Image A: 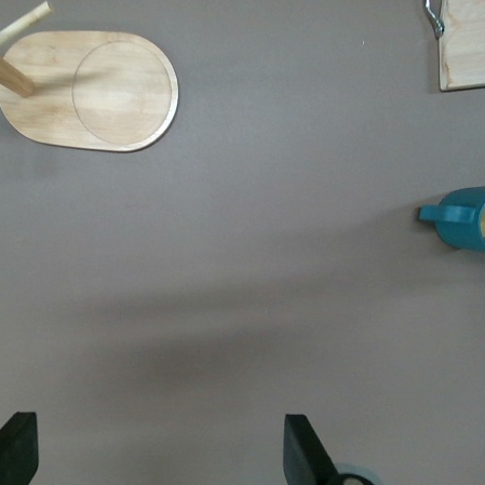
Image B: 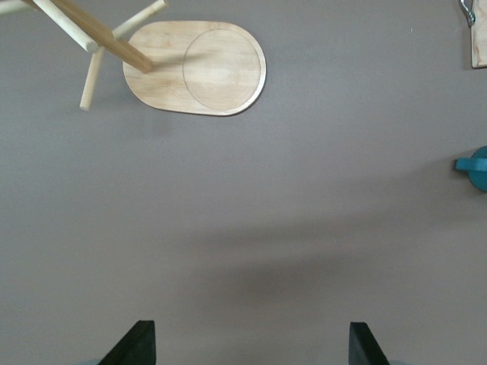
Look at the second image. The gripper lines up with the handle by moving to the right.
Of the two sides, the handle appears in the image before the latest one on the right.
